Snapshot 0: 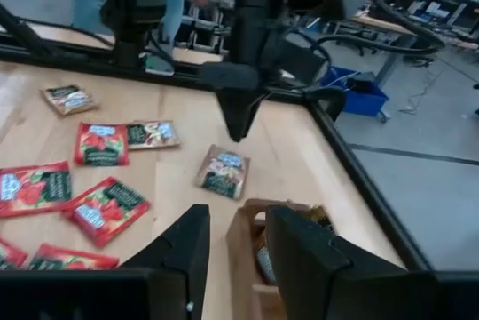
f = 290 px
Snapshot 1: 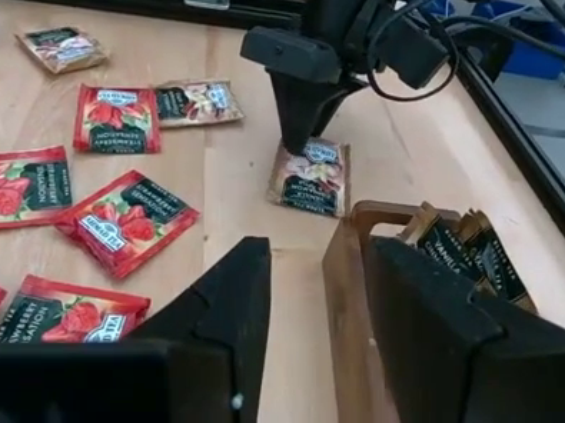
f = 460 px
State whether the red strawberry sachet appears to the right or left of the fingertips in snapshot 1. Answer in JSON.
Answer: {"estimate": "left"}
